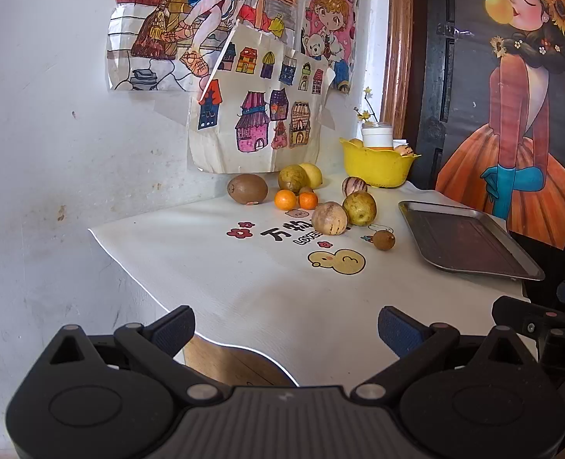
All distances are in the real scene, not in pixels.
[request] Between the point at (484, 441) and the point at (212, 299), how far is it? A rough figure will do.
[reply] 22 centimetres
[request] Depth estimate for the point at (305, 342), please. A rough figure will do.
[reply] 19 centimetres
[request] What's the spatial distance between the point at (305, 342) and the point at (235, 261)? A rough figure will do.
[reply] 12 centimetres
[request] In this picture, how far from the camera is the point at (212, 299)? A rough figure will do.
[reply] 23 centimetres
[request] Depth of the point at (484, 441) from the viewer? A rough figure will do.
[reply] 3 centimetres
[request] What's the distance from my viewpoint to the point at (298, 172)? A rough figure will do.
[reply] 53 centimetres
[request] what depth is the point at (235, 261) at
A rough figure will do.
[reply] 29 centimetres
[request] The point at (441, 325) further away than the point at (353, 338)?
[reply] Nope
